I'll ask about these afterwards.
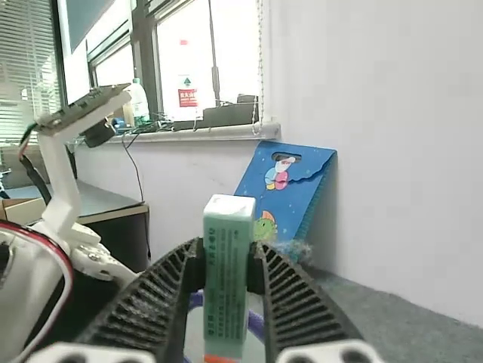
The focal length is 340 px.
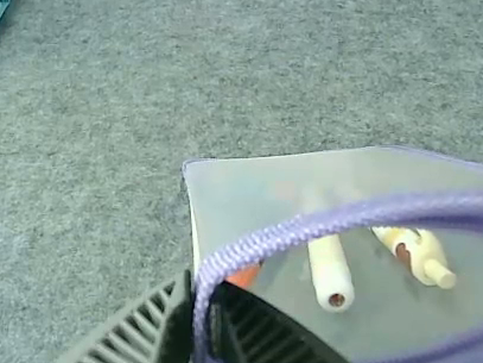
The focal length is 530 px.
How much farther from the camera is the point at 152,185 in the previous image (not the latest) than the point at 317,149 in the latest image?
31.0 inches.
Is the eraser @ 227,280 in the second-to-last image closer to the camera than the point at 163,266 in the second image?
Yes.
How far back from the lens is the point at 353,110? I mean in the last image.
13.6 inches.
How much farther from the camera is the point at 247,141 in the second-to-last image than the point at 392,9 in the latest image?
13.1 inches.
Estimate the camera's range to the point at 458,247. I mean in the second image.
10.3 inches.
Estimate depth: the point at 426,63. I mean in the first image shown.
17.6 inches.
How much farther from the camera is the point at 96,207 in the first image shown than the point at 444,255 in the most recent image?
36.6 inches.
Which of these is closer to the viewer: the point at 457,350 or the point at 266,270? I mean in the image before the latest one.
The point at 266,270.
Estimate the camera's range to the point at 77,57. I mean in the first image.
76.3 inches.
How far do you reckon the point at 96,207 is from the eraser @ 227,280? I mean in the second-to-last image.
46.5 inches.
